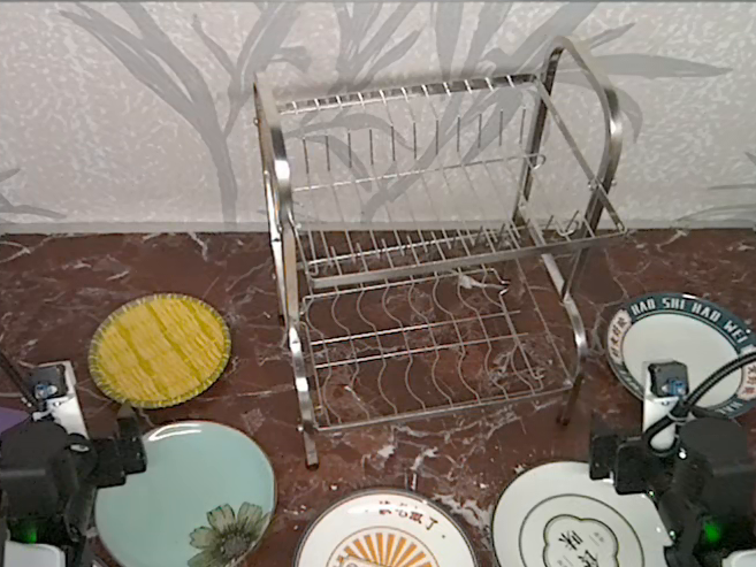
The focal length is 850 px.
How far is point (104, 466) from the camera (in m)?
0.871
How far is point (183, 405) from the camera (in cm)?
103.4
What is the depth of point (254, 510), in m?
0.946
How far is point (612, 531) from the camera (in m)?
0.933
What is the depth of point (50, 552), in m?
0.688
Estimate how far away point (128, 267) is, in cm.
120.1
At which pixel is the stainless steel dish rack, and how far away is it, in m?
(427, 265), 0.759 m
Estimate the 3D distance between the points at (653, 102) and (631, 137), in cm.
6.3
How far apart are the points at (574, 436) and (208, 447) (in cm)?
43.9
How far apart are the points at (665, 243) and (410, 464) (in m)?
0.540
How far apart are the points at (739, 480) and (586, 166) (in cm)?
32.6
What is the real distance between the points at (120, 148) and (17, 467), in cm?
58.2
